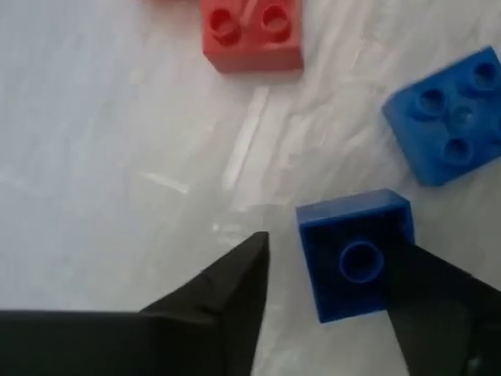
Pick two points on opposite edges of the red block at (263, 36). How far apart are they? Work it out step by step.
Actual size ≈ 3.1 cm
Opposite edges: (201, 36), (301, 36)
Size in the image = 301 - 201 = 100 px
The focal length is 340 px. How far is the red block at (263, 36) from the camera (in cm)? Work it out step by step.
Distance from the camera = focal length × actual size / size in the image = 340 × 3.1 / 100 = 10.5 cm
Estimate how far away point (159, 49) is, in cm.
13.2
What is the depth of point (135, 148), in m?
0.133
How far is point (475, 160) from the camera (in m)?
0.097
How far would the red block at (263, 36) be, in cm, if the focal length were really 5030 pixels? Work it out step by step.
Distance from the camera = focal length × actual size / size in the image = 5030 × 3.1 / 100 = 155.9 cm
